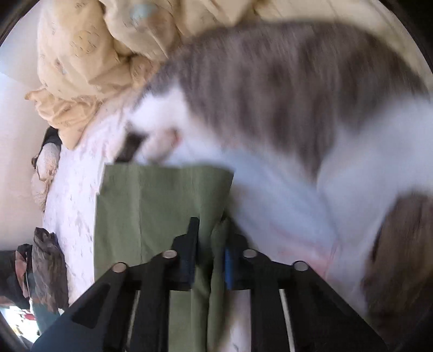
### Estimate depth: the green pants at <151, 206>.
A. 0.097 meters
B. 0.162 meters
B

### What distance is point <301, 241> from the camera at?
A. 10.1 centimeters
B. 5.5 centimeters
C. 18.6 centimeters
A

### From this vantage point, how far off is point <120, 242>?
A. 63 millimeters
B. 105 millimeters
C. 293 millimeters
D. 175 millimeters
D

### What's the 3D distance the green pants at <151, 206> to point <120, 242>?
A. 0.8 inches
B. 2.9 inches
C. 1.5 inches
B

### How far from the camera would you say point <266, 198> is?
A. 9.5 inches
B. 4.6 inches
B

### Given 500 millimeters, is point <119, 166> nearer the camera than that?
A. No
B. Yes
B

